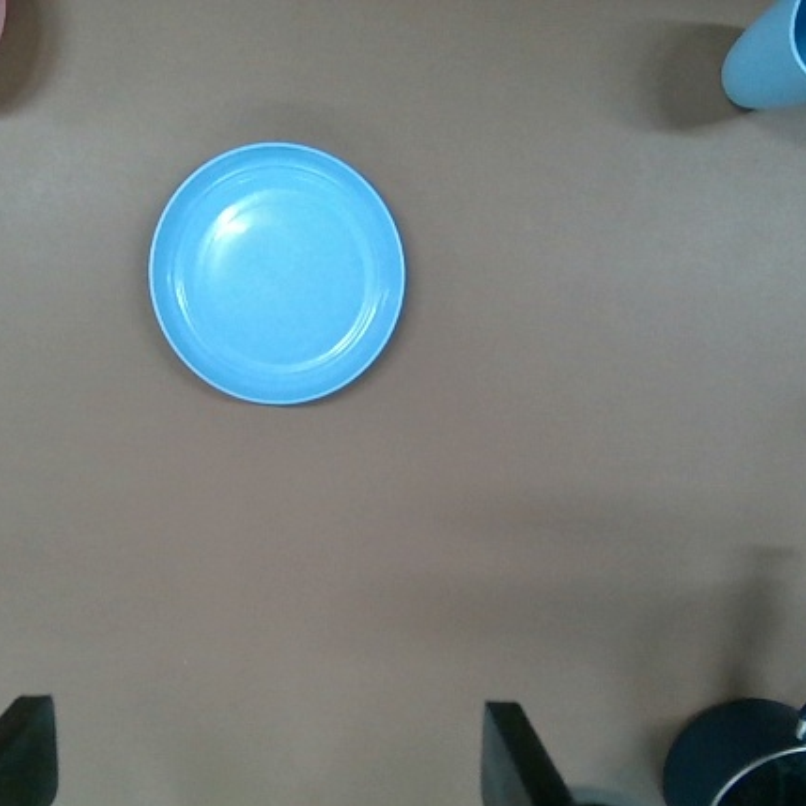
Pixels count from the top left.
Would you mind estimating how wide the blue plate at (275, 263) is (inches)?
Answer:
7.8
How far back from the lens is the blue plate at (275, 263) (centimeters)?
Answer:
57.6
